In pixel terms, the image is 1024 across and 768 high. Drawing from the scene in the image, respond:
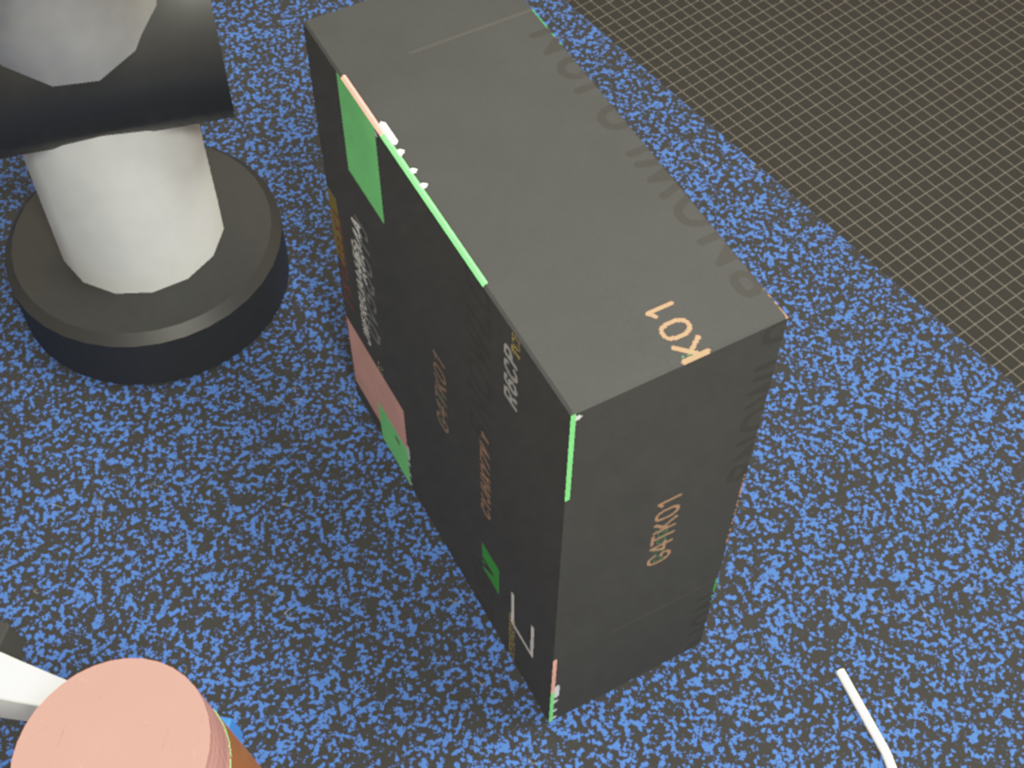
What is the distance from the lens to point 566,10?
74.4 centimetres

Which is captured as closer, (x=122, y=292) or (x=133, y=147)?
(x=133, y=147)

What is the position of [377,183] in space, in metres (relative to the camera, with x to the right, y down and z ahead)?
(-0.041, -0.062, 0.429)

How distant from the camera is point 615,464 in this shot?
0.382 metres

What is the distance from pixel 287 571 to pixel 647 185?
0.239 m

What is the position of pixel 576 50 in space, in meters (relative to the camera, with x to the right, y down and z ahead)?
(0.034, -0.173, 0.726)

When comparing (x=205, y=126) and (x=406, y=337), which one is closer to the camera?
(x=406, y=337)

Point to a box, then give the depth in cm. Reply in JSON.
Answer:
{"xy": [539, 332], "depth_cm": 36.3}

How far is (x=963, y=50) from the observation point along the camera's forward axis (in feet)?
6.905

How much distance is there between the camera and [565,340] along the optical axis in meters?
0.362

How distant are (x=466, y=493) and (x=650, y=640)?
86mm

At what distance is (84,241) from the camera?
0.562m

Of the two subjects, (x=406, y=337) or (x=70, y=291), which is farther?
(x=70, y=291)

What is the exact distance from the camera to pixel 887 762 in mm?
504

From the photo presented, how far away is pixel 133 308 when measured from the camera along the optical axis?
0.581 meters

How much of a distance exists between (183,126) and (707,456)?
0.257 meters

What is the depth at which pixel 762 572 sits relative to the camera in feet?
1.807

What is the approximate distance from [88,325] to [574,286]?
279 mm
